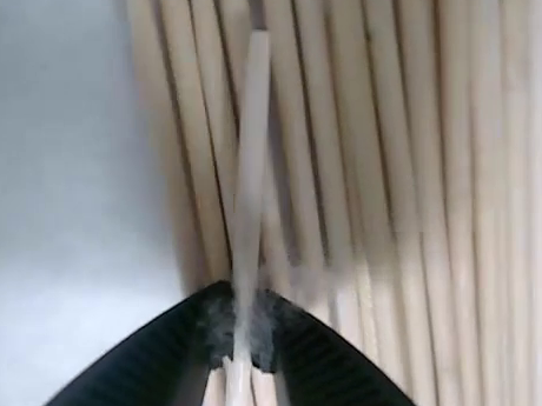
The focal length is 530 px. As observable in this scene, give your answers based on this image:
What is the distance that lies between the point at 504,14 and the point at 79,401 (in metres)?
0.113

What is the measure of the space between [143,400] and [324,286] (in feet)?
0.177

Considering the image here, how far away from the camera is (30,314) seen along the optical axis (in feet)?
0.413

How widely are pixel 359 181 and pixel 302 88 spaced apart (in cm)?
2.5

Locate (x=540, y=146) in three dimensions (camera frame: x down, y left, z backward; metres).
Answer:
(-0.013, -0.062, -0.124)

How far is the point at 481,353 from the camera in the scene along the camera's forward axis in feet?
0.460

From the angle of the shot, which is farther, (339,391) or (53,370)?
(53,370)

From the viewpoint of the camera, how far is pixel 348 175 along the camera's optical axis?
4.87 inches

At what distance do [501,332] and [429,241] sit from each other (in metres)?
0.034

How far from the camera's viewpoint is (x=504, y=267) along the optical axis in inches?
5.21

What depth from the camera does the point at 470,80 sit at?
11.8 cm

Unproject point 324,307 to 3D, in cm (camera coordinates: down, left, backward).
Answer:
(2.6, -1.3, -13.2)

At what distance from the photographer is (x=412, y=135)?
12.0 centimetres

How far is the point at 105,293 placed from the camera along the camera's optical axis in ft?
0.414

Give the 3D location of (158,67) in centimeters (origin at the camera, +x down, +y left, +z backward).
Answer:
(-2.8, 2.3, -11.1)

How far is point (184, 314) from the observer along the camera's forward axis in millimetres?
114

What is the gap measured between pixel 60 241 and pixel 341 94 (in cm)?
7.2

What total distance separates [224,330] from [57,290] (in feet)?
0.136

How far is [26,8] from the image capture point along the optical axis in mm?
106
